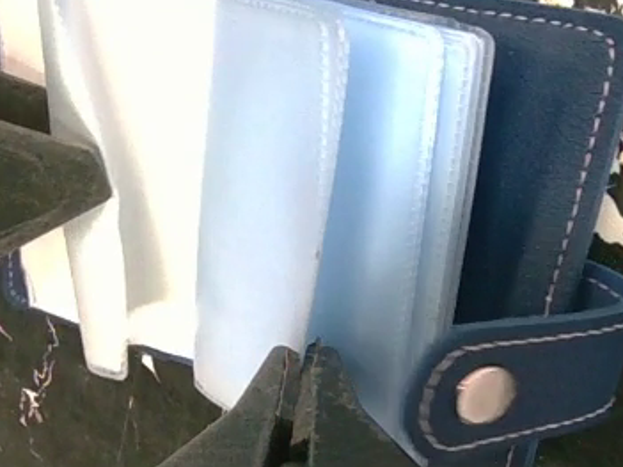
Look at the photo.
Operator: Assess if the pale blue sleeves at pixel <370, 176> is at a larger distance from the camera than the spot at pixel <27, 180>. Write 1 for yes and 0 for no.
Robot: 0
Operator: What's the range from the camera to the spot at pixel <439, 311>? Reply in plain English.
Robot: Approximately 129 millimetres.
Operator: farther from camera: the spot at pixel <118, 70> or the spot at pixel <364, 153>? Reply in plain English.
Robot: The spot at pixel <118, 70>, by depth.
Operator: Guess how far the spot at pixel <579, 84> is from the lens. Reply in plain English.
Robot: I'd say 129 millimetres.
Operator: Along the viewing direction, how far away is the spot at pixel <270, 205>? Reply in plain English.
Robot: Close to 144 millimetres.
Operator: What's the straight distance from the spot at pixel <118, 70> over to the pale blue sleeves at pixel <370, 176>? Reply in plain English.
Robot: ~62 millimetres
